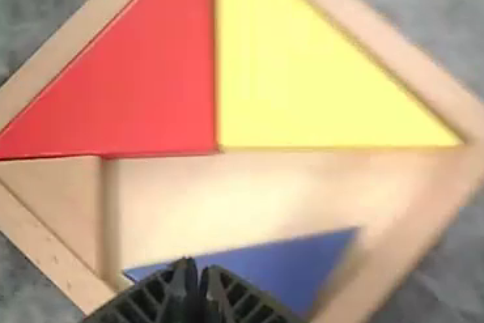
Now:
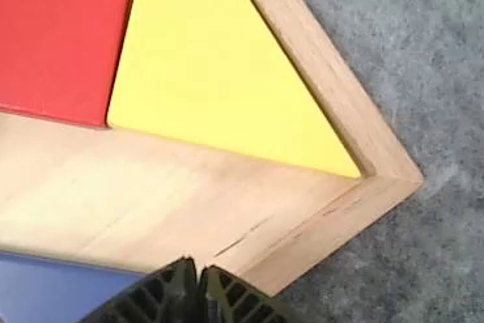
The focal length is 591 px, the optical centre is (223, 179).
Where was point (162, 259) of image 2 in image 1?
hidden
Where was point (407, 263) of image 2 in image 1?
out of view
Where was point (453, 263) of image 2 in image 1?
out of view
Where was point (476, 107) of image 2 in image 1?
out of view
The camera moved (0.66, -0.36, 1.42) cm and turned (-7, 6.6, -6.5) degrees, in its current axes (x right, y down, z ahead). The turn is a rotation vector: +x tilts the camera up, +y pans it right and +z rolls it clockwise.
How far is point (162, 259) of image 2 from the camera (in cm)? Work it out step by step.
Match in image 1: hidden, so can't triangulate
Depth ≈ 16.3 cm
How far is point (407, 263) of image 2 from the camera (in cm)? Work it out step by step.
Match in image 1: out of view, so can't triangulate
Depth ≈ 17.2 cm
